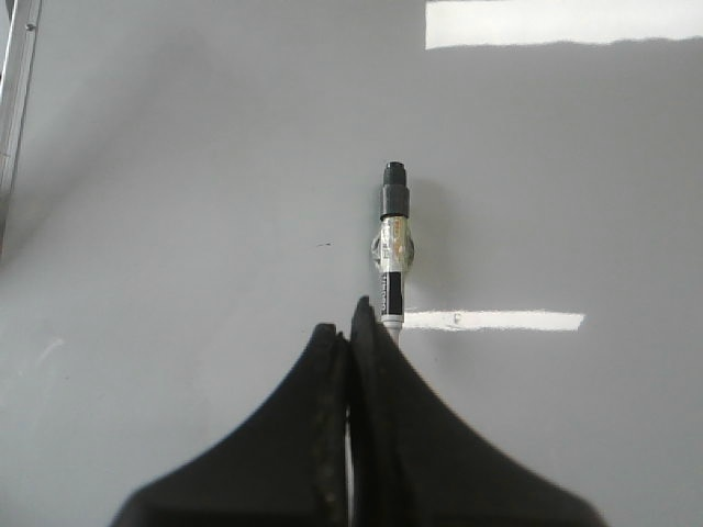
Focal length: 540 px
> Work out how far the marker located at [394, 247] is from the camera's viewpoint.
36.0 centimetres.
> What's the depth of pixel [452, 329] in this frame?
37.1 centimetres.
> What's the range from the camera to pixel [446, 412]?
8.5 centimetres.
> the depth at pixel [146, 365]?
37.1 centimetres.
